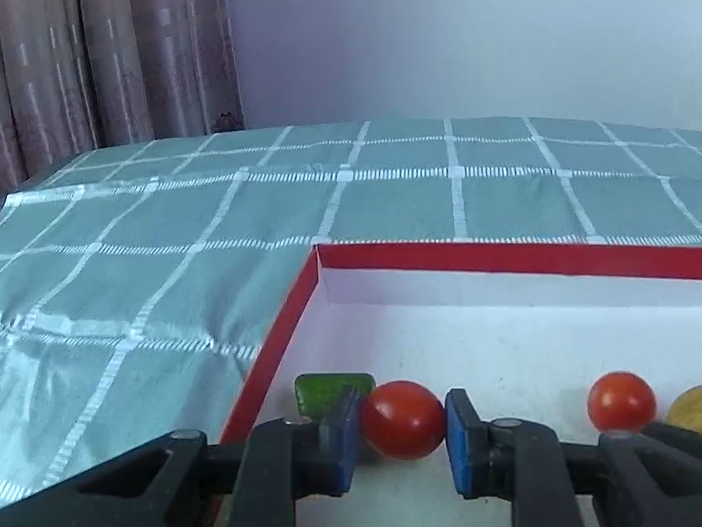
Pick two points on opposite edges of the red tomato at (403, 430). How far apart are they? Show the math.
True size: about 2.3 cm
Opposite edges: (403, 380), (403, 459)
Apparent size = 459 - 380 = 79 px
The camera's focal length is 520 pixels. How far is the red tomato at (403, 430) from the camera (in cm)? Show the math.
Distance = focal length * true size / apparent size = 520 * 2.3 / 79 = 15.1 cm
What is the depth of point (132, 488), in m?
0.077
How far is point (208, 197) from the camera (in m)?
0.395
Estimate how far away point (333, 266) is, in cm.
25.5
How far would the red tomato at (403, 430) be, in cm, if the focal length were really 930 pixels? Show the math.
Distance = focal length * true size / apparent size = 930 * 2.3 / 79 = 27.1 cm
